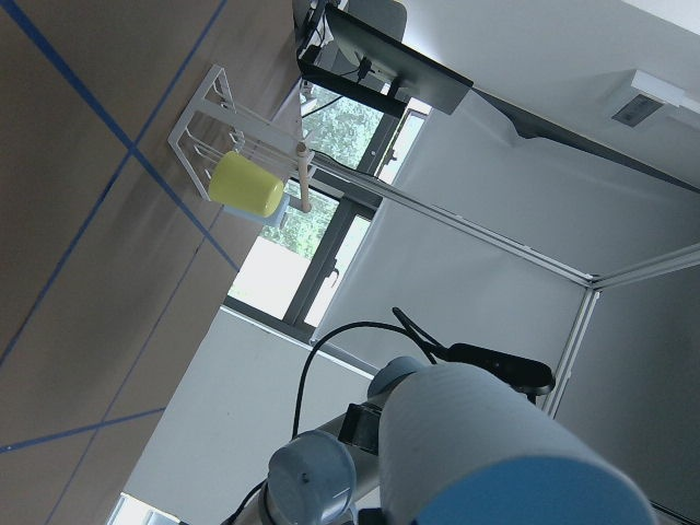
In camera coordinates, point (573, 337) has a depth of 139 cm.
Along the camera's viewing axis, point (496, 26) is 242 cm out.
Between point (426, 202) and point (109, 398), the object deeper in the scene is point (426, 202).
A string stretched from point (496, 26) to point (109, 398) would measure 233 cm.
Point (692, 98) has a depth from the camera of 231 cm.
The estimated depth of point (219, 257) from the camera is 115 cm.
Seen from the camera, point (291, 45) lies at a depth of 97 cm.
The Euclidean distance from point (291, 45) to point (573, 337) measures 104 cm.
